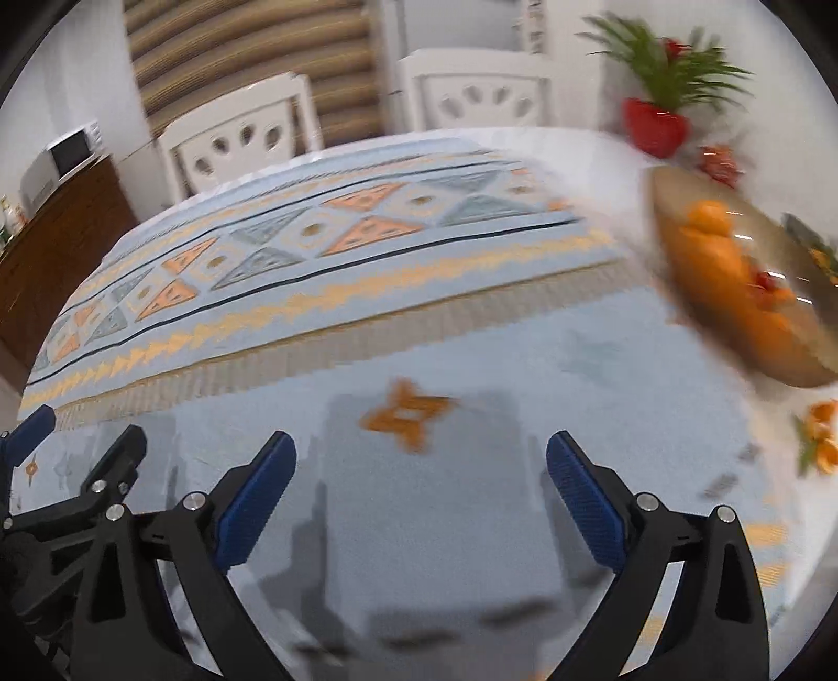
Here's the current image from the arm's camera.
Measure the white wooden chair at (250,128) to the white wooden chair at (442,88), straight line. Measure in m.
~0.422 m
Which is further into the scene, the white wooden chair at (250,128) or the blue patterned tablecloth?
the white wooden chair
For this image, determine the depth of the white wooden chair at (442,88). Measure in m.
~0.514 m
